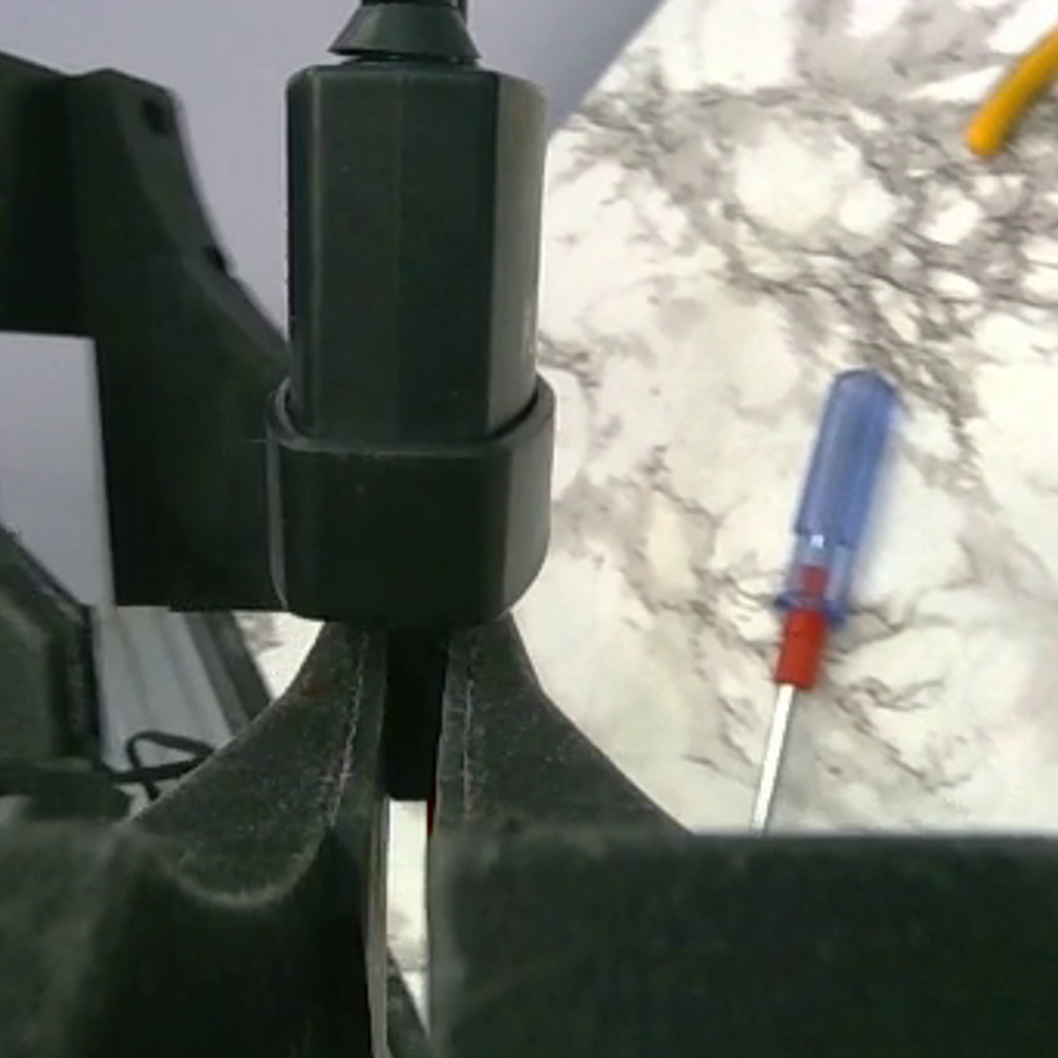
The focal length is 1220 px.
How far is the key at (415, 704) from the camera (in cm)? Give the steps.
True span ≈ 1.7 cm
Edge pixels: (411, 800), (418, 633)
Apparent span = √((418 - 411)² + (800 - 633)²) = 167 px
Depth = focal length × true span / apparent span = 1220 × 1.7 / 167 = 12.4 cm
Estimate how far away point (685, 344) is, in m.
0.538
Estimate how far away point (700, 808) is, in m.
0.413
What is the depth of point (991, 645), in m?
0.371
